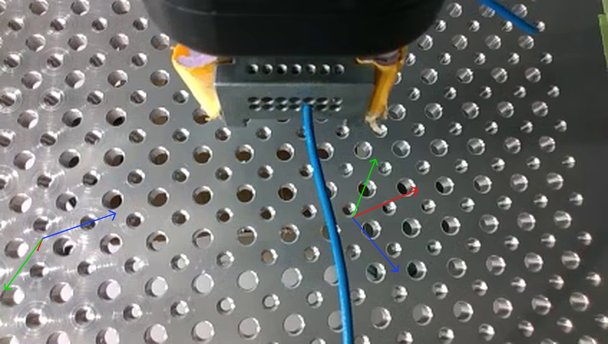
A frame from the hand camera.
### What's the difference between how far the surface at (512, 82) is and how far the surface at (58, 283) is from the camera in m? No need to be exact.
0.05

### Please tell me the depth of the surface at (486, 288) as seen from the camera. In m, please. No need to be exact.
0.21

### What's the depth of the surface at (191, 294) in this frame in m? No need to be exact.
0.19

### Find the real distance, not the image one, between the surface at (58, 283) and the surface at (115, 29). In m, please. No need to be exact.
0.12

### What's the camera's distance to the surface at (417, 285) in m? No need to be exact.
0.20

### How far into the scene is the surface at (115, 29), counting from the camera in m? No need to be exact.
0.22

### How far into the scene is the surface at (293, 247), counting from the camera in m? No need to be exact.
0.20

